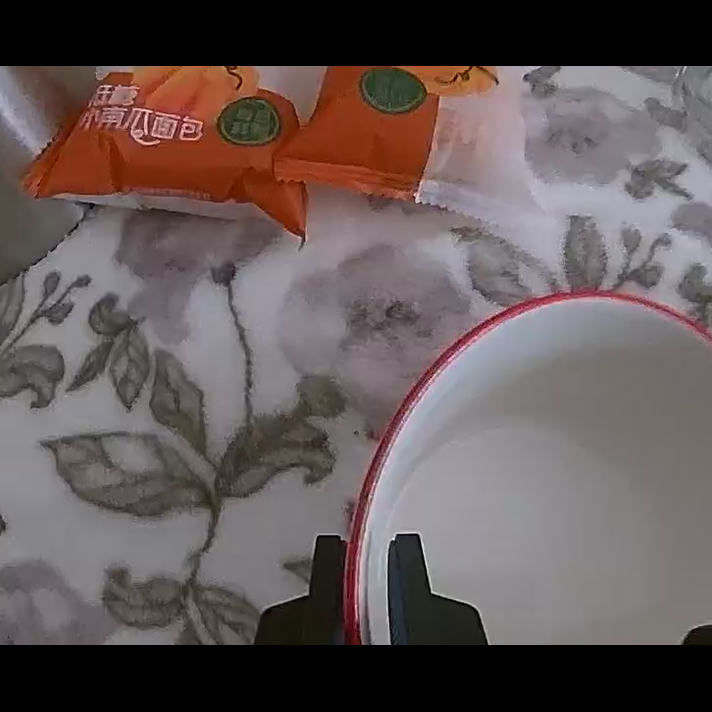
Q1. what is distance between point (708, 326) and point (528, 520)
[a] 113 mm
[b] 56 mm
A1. a

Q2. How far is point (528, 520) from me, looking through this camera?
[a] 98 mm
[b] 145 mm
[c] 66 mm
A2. b

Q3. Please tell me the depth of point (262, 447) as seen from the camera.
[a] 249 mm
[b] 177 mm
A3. b

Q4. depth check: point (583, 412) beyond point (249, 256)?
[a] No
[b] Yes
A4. a

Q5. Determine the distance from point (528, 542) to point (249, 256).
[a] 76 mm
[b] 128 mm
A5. b

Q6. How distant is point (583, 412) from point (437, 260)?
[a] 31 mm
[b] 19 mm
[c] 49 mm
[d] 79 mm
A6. d

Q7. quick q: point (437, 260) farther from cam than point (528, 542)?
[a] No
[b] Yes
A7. b

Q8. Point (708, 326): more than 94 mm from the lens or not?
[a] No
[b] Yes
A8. b

